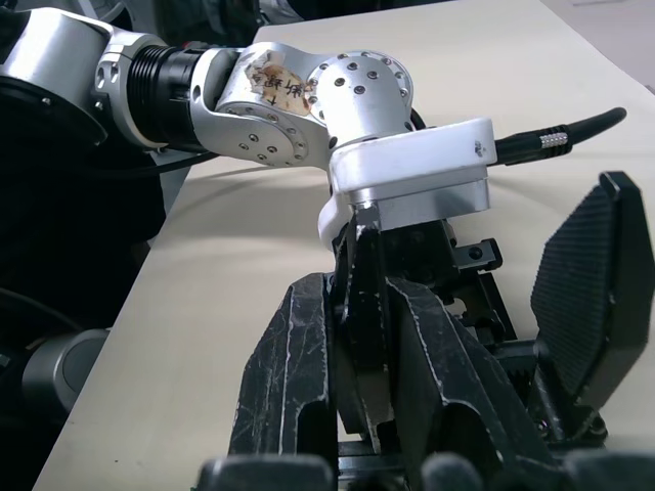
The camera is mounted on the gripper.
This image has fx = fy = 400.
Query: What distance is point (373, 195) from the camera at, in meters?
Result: 0.12 m
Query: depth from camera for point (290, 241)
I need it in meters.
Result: 0.26 m
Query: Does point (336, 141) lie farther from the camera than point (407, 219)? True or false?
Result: True
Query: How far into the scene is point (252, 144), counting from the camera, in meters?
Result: 0.24 m
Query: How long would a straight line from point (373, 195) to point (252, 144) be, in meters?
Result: 0.14 m
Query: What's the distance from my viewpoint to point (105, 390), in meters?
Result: 0.20 m
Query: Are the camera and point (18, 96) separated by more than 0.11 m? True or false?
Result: True
